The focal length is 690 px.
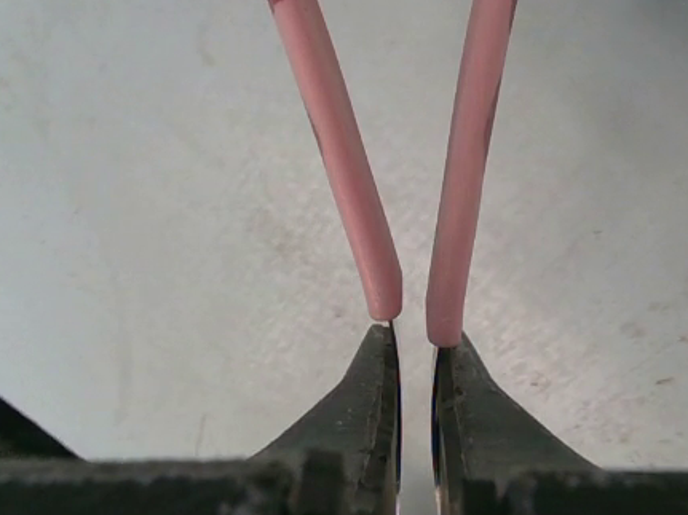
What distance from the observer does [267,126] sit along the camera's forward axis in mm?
224

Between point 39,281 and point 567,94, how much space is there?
218 millimetres

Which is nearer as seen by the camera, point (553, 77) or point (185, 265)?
point (553, 77)

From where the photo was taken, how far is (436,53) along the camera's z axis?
0.194m

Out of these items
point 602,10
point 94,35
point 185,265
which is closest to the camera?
point 602,10

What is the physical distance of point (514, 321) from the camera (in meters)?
0.222

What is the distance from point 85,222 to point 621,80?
0.641ft

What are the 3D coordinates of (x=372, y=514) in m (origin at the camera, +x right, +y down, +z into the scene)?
(0.004, 0.032, 0.086)

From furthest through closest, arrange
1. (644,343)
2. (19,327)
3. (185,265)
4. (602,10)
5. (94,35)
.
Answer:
(19,327), (185,265), (94,35), (644,343), (602,10)

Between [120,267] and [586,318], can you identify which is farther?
[120,267]

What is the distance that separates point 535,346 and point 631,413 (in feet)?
0.131

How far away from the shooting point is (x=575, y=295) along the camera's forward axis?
0.210m

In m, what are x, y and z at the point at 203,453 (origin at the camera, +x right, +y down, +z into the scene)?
(-0.059, 0.084, 0.302)

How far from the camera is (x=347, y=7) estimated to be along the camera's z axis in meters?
0.198

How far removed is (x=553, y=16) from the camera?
17.9 cm

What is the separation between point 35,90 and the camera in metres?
0.250

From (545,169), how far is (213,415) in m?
0.171

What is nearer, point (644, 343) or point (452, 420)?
point (452, 420)

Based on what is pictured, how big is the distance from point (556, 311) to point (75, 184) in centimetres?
17.7

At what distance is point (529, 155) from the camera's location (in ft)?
0.645

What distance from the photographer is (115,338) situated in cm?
29.0

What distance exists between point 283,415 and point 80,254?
0.327 feet

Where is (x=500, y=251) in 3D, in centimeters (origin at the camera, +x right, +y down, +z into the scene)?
(4.9, -0.2, 21.3)
